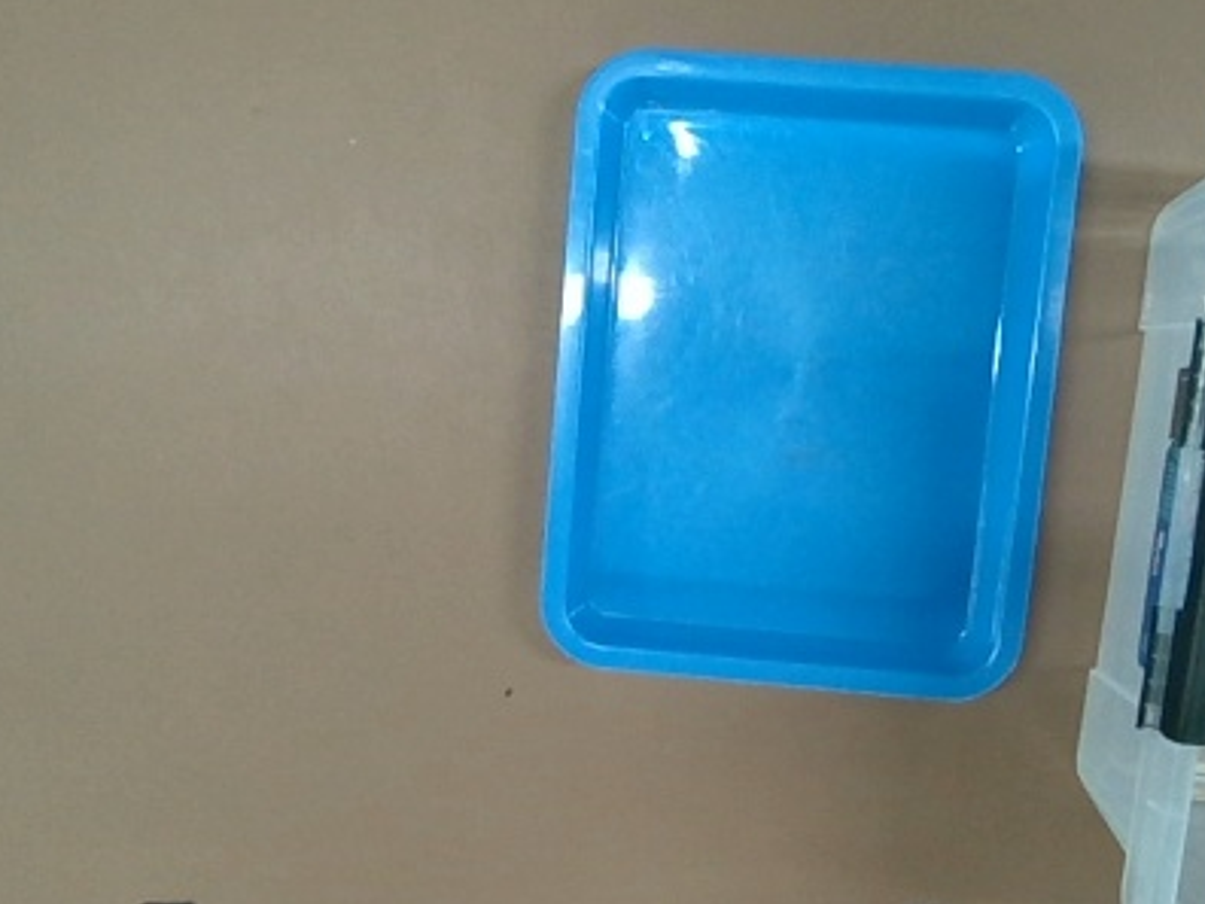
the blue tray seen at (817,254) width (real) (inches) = 10.4
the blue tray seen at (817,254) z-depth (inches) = 25.6
